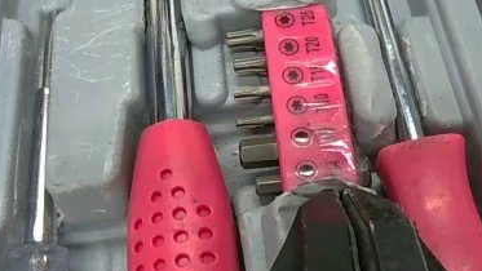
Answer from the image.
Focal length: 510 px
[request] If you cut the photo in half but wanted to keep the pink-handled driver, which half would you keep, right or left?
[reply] right
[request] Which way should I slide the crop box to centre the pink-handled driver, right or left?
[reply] right
